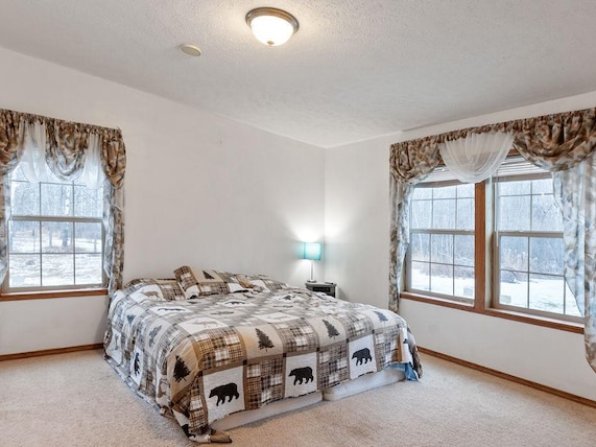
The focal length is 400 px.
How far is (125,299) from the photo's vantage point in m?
3.62

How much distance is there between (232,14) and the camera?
260cm

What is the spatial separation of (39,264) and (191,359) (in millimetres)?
2426

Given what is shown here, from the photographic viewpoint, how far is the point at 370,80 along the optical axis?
3.30 m

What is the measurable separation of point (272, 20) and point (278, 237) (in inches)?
121

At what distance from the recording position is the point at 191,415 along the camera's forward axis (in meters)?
2.25

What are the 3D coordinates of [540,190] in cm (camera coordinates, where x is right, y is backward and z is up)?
(206, -342, 28)

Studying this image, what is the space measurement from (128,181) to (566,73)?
3.90 meters

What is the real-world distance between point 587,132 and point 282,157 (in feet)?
10.7

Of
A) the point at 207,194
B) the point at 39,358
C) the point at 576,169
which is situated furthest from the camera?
the point at 207,194

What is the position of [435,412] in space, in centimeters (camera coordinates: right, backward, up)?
(95, -276, -130)

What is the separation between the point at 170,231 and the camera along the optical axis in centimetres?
437

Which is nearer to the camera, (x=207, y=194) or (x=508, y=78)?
(x=508, y=78)

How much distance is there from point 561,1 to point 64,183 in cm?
417

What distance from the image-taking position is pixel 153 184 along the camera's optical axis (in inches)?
168

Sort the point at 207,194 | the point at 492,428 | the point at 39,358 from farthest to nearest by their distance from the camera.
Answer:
the point at 207,194 → the point at 39,358 → the point at 492,428

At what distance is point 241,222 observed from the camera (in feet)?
16.0

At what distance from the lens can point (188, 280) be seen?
13.1 feet

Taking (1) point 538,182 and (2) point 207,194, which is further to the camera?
(2) point 207,194

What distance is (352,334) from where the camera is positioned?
2.97 metres

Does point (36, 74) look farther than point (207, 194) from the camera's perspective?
No

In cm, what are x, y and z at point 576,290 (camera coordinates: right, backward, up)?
(209, -301, -50)

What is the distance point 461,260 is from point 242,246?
8.15ft
